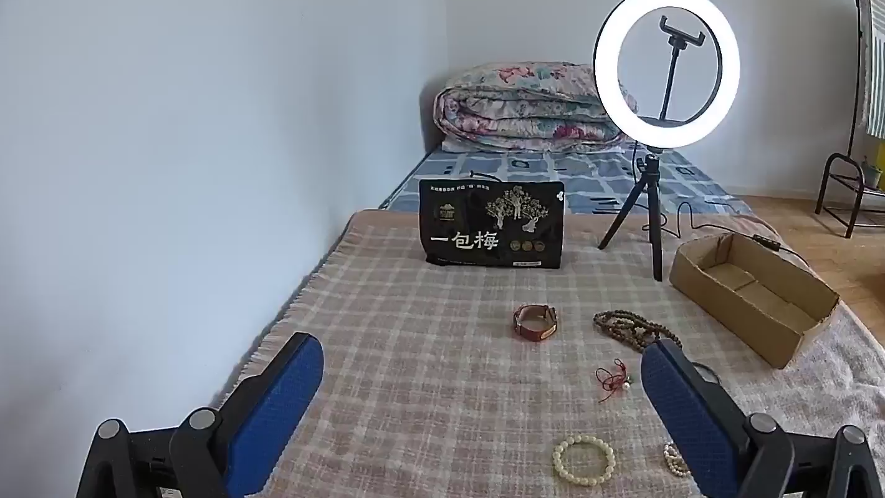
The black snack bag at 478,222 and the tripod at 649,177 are 29.3 centimetres apart.
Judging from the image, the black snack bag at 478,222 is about 23.3 centimetres long.
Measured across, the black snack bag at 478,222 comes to 14.1 centimetres.
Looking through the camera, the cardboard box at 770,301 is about 48.1 centimetres away.
